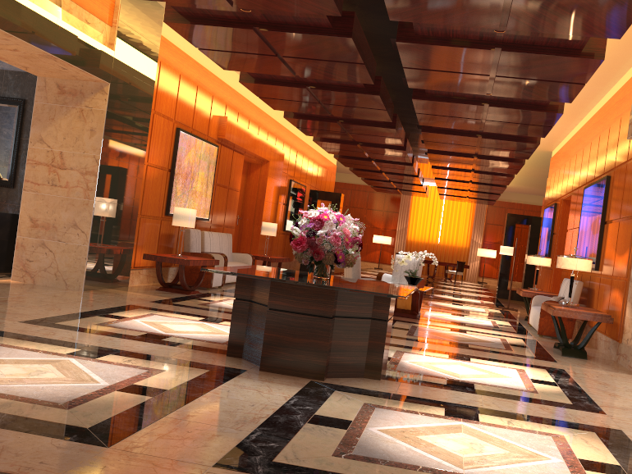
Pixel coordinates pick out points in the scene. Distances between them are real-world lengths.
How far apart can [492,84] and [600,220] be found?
3.22 m

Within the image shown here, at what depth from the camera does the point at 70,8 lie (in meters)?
8.67

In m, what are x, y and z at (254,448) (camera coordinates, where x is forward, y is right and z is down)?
(3.67, -0.31, 1.07)

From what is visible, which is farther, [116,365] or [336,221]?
[336,221]

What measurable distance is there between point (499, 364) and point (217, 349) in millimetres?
3085

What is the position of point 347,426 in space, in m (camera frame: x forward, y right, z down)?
(4.32, 0.19, 1.13)

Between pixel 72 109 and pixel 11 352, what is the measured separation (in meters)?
5.18

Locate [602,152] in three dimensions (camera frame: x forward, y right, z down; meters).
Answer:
(11.79, 4.71, -1.38)

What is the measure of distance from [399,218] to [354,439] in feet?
95.7

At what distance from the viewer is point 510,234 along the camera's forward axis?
20934 millimetres

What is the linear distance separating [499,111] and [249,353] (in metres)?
6.32

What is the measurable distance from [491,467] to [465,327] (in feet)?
24.4

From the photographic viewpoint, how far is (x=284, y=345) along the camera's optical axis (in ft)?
18.6

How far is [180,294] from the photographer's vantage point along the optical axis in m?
10.7

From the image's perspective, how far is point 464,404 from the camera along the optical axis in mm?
5367

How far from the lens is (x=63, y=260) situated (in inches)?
381

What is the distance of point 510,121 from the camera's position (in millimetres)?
11298

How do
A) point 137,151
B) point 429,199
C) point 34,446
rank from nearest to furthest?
point 34,446 → point 137,151 → point 429,199

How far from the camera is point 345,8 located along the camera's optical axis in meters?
9.68

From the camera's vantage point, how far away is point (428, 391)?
5.70 m

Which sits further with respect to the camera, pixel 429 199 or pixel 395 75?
pixel 429 199

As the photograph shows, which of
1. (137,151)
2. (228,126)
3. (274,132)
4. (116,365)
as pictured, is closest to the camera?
(116,365)

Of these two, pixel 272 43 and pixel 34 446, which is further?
pixel 272 43
